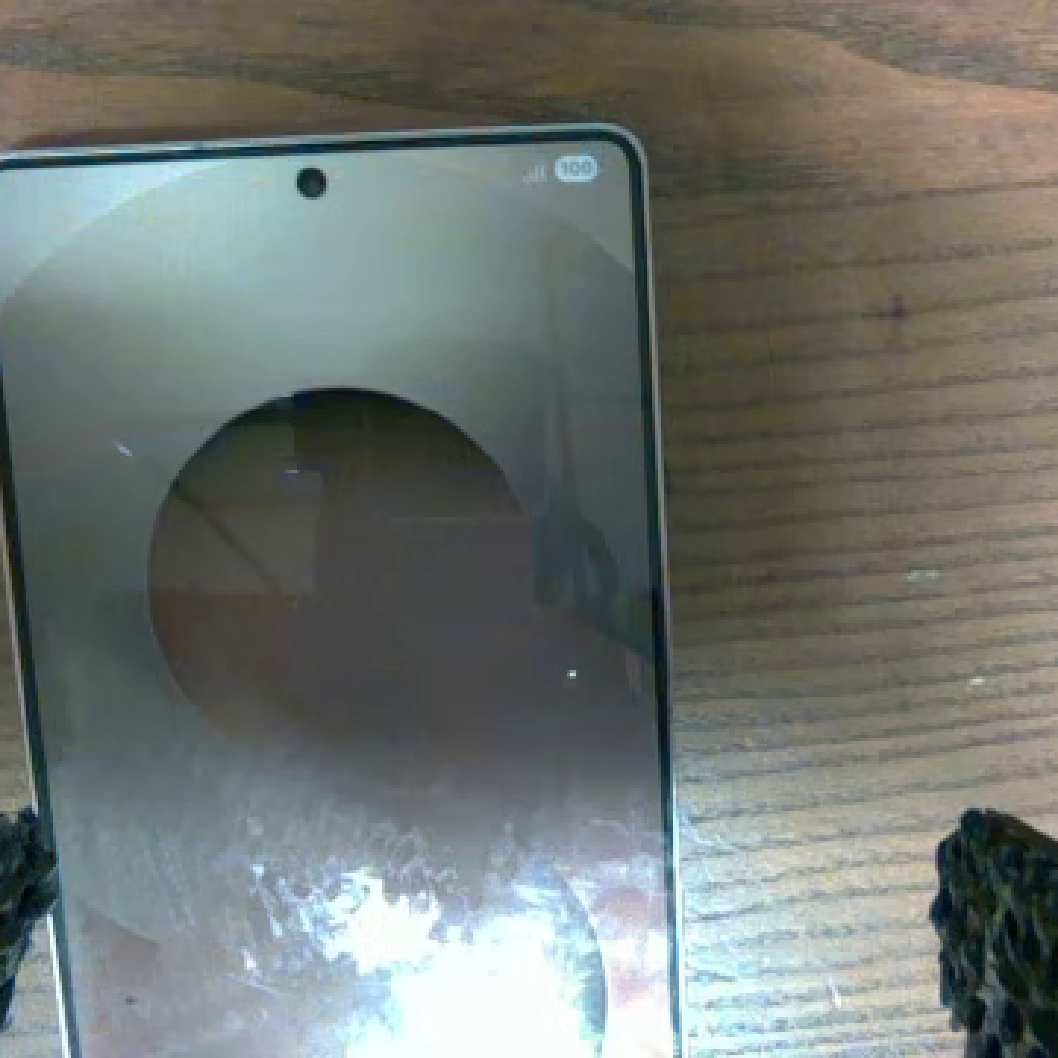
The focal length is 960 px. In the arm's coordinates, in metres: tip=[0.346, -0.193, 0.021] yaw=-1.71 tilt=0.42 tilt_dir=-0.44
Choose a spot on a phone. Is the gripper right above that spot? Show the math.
Phone: at (318, 327)
Spot straight below the gripper: (460, 791)
Gap right in the image ≈ -0.017 m
Gap up in the image ≈ 0.056 m
Image right, in the arm's axes = (cos(yaw), sin(yaw)) = (cos(-1.71), sin(-1.71)) = (-0.139, -0.990)
Image up, in the arm's axes = (-sin(yaw), cos(yaw)) = (0.990, -0.139)
Move = gap right * image right + gap up * image up = -0.017 * (-0.139, -0.990) + 0.056 * (0.990, -0.139) = (0.058, 0.009) m
New position = tip + move = (0.346, -0.193) + (0.058, 0.009) = (0.404, -0.184) m
Length of the move = sqrt(0.058^2 + 0.009^2) = 0.059 m
Lined up (within 0.02 m)? 0.059 >= 0.02, so no
